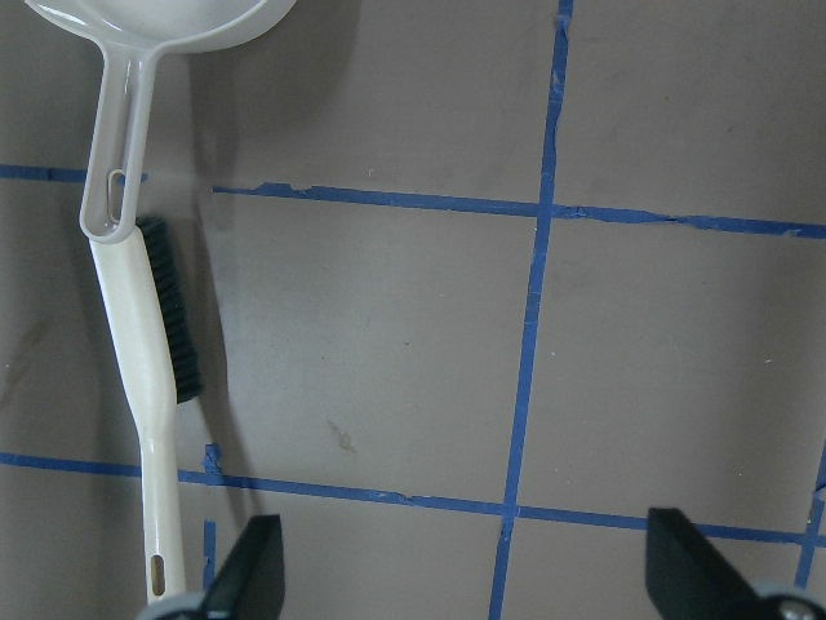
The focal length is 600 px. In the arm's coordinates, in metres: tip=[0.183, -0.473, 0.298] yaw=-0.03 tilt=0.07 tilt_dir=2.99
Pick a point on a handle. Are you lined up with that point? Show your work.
Handle: at (119, 142)
Going straight down, the gripper lands at: (458, 344)
Error right in the image ≈ -0.213 m
Error up in the image ≈ 0.147 m
Image right, in the arm's axes = (cos(yaw), sin(yaw)) = (cos(-0.03), sin(-0.03)) = (1.000, -0.030)
Image up, in the arm's axes = (-sin(yaw), cos(yaw)) = (0.030, 1.000)
Move = error right · image right + error up · image up = -0.213 · (1.000, -0.030) + 0.147 · (0.030, 1.000) = (-0.209, 0.153) m
Goal = tip + move = (0.183, -0.473) + (-0.209, 0.153) = (-0.026, -0.320) m
Length of the move = √((-0.209)² + 0.153²) = 0.259 m
Lined up (within 0.02 m)? 0.259 ≥ 0.02, so no
